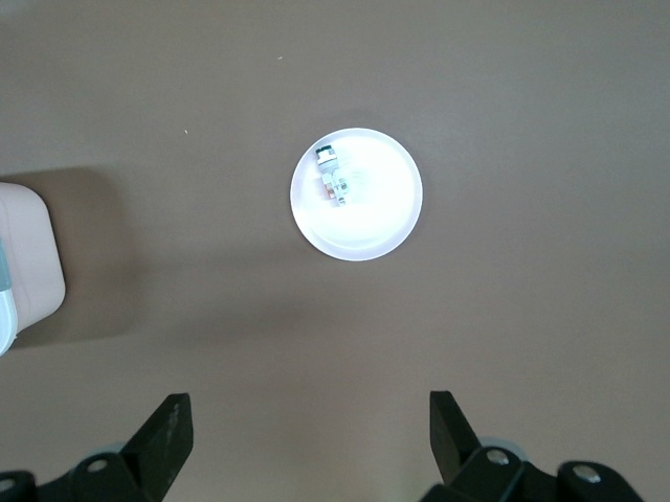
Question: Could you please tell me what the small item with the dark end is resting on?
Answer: It is resting on a round white plate.

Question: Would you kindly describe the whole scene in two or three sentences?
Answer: A round white plate holding a small, pale item with a dark end sits on a plain greyish-brown surface. Part of a white container with rounded corners and a light blue section is visible at the left edge. Two black gripper fingers reach in from the bottom of the picture.

Question: Please report the distance between the lens and point (54,74).
Answer: ~22.1 in.

Question: Find the distance between the box at pixel (27,263) and the camera.
Answer: ~20.3 in.

Question: What's the as-the-crow-flies distance from point (54,74) to point (522,318)?
Answer: ~30.0 in.

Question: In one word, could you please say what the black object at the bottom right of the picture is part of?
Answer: Gripper

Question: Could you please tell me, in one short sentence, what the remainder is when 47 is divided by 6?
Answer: The remainder is 5.

Question: Say how far the box at pixel (27,263) is from point (142,202).
Answer: ~6.3 in.

